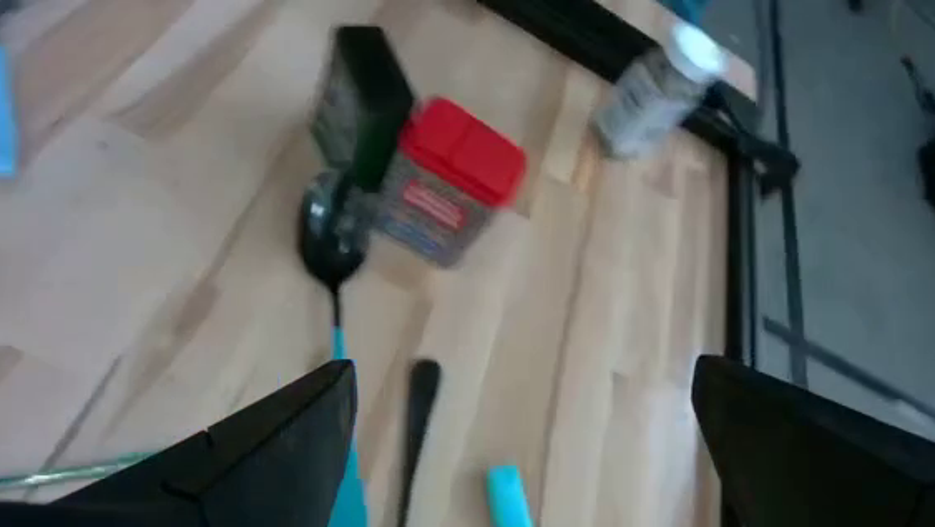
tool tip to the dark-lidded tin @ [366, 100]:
21.9cm
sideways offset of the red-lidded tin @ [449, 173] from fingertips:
left by 3.1cm
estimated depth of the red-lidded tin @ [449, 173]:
28.0cm
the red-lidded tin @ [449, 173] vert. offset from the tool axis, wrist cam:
up by 1.7cm
